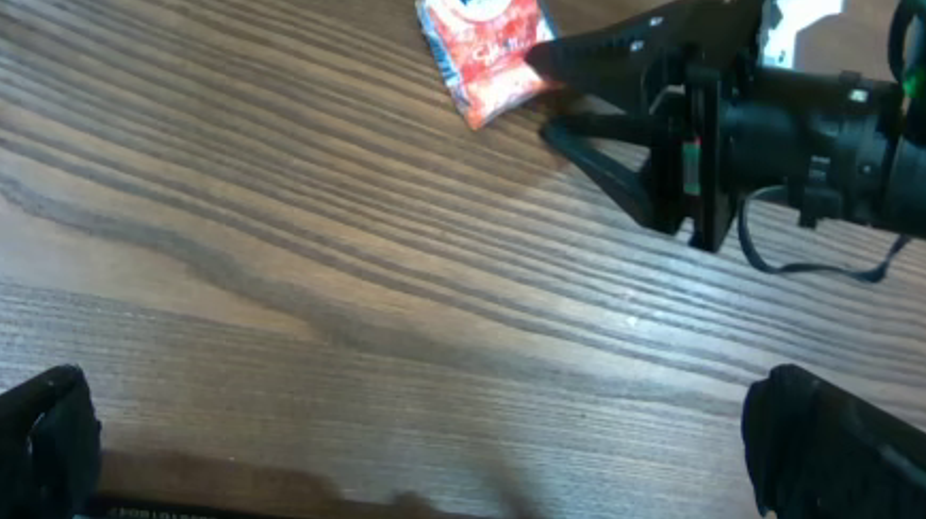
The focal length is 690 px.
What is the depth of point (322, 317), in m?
0.332
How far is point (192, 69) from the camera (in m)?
0.313
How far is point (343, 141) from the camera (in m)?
0.335
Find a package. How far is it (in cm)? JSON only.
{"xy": [484, 18], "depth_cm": 32.8}
